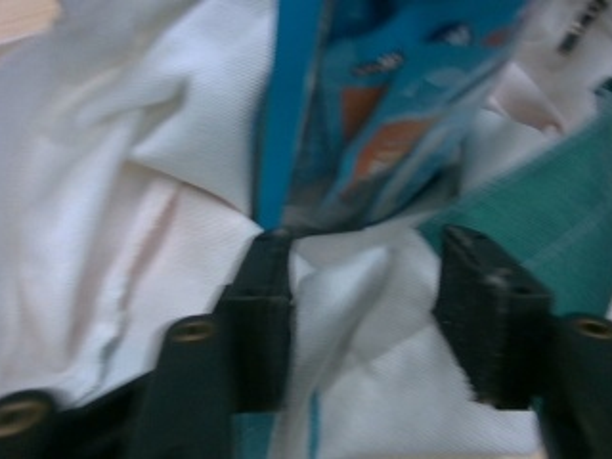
**Question:** What depth would a depth sensor at the camera report for point x=475, y=312?
**Answer:** 3.1 in

**Question:** point x=186, y=349 further from lens than the blue snack pouch seen at x=379, y=115
Write 1 for yes and 0 for no.
**Answer:** 0

**Question:** From the camera, how far is point x=35, y=249?
**Answer:** 5.8 in

**Question:** How far back from point x=440, y=67 is point x=287, y=199 along the optical axis?
**Answer:** 1.5 in

**Question:** So how far away from us is point x=546, y=379 in this picture?
**Answer:** 2.7 in

